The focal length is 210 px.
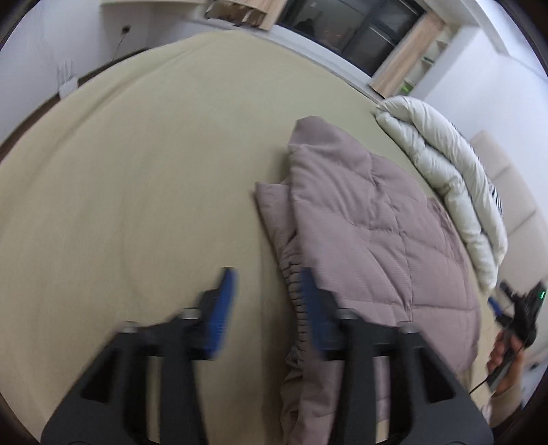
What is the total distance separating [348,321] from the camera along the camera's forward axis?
0.07 meters

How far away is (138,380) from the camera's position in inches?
1.75

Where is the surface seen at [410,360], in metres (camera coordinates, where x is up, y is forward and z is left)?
(-0.045, 0.046, -0.047)

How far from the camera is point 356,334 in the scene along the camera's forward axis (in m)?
0.06

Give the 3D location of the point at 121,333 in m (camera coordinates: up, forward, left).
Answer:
(-0.042, 0.057, 0.054)

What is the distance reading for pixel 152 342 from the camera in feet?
0.18

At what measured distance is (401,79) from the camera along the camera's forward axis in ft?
6.18

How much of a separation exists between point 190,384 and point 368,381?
1.95 inches

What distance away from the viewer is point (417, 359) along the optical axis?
4.5 centimetres

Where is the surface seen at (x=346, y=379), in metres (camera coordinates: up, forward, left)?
(-0.045, 0.045, -0.022)

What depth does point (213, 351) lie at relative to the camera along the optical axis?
0.198 ft

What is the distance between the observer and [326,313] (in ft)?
0.24

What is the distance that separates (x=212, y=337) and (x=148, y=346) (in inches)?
0.95

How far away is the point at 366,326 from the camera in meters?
0.07
